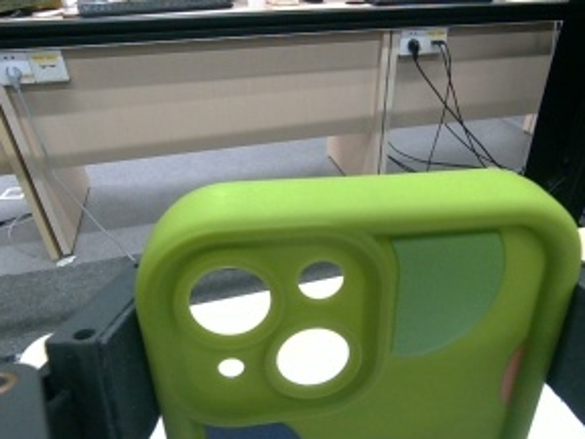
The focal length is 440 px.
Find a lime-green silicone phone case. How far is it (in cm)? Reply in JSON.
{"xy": [449, 244], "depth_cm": 7.3}
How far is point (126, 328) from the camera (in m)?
0.07
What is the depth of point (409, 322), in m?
0.08
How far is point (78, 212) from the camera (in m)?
1.73
